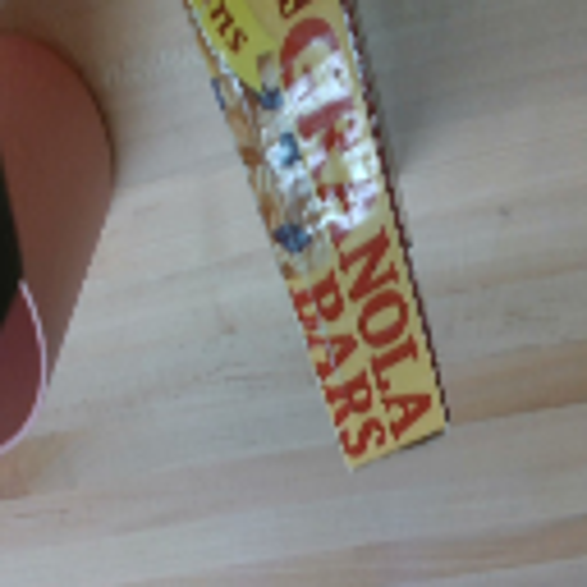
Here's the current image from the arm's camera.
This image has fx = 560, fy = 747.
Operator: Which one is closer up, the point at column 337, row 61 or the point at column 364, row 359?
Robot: The point at column 337, row 61
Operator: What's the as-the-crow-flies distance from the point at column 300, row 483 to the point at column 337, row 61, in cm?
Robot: 26.3 centimeters
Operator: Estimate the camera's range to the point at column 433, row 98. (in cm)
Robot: 25.8 centimeters
